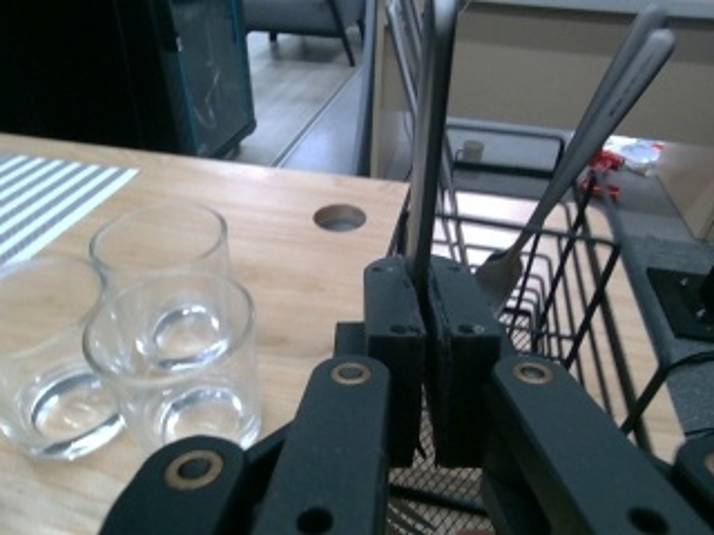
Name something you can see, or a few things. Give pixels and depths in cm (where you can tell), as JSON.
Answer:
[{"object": "fork", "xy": [570, 168], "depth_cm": 23.5}, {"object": "upright utensil handle", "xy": [429, 134]}]

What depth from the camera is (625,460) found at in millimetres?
53

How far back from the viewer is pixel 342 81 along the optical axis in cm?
294.5

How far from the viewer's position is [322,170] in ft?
6.51

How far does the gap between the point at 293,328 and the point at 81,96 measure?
1400 mm

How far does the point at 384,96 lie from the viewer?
1603mm

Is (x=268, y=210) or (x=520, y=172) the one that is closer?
(x=268, y=210)

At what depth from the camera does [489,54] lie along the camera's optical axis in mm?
1439

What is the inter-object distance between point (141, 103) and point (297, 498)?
1594 millimetres

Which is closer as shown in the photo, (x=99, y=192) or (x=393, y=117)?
(x=99, y=192)

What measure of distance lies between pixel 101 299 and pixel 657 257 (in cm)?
171.3

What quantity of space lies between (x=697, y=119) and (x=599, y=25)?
1.416ft

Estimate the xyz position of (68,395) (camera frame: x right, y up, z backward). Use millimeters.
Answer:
(-137, -61, -233)

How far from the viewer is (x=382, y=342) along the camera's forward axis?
7.6 cm

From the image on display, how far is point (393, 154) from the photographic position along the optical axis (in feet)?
6.14

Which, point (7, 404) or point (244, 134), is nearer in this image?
point (7, 404)

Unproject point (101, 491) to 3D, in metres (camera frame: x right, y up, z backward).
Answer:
(-0.128, -0.112, -0.245)

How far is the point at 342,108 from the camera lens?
2575 mm
